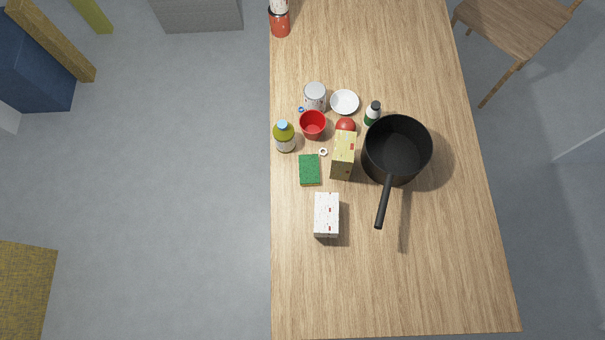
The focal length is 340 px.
Of the bowl at (344,101) and the bottle at (284,136), the one sitting further away is the bowl.
Comparing the box at (326,214) and the spot at pixel (273,117), the more distant object is the spot at pixel (273,117).
The cup at (312,124) appears at a camera distance of 1167 mm.
